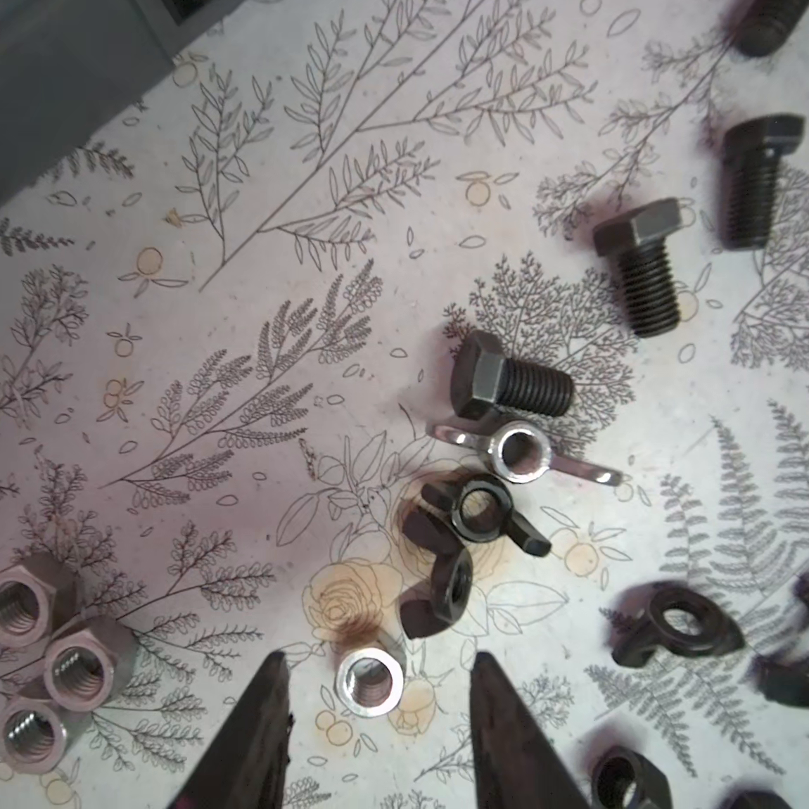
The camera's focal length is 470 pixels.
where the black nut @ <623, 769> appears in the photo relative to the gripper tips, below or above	below
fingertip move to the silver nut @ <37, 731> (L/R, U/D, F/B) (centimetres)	11 left, then 7 down, then 3 forward
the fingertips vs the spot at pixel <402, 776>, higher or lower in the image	higher
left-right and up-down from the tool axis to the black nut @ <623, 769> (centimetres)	8 right, then 8 down
